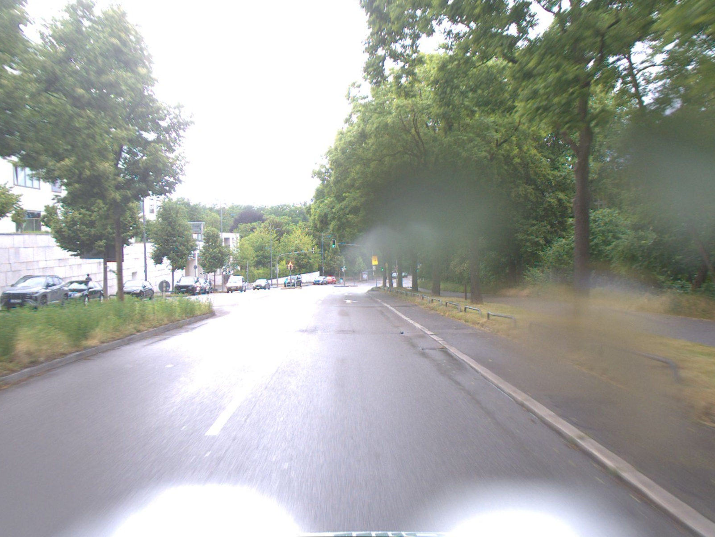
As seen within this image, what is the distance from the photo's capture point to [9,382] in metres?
9.64

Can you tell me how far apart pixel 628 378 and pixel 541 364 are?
2.37m

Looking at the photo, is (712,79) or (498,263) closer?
(712,79)

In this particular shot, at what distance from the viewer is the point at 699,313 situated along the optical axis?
18.6 meters

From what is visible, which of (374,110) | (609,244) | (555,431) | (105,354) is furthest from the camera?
(609,244)

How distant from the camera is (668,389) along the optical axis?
807 centimetres

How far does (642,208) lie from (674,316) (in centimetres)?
400

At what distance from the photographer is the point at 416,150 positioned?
26.7 m

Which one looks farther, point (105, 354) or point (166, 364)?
point (105, 354)

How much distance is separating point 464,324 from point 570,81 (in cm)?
1186

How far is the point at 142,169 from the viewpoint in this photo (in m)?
18.8

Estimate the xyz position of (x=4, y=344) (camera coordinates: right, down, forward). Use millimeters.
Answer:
(-5119, 1045, 10428)

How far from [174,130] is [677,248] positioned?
1675 cm

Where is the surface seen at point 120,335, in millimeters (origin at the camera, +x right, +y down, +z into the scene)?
(-4960, 1345, 15100)

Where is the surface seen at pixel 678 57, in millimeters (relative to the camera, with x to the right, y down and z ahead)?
(2461, -1544, 5548)

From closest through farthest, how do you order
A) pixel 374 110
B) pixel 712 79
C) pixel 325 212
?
pixel 712 79
pixel 374 110
pixel 325 212

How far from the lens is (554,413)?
297 inches

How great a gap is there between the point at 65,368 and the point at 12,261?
130 ft

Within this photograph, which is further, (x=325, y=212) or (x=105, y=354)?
(x=325, y=212)

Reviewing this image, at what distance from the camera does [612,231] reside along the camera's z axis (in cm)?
2964

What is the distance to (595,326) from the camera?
17141mm

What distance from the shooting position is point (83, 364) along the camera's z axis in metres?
12.0

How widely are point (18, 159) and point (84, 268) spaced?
50.8 meters
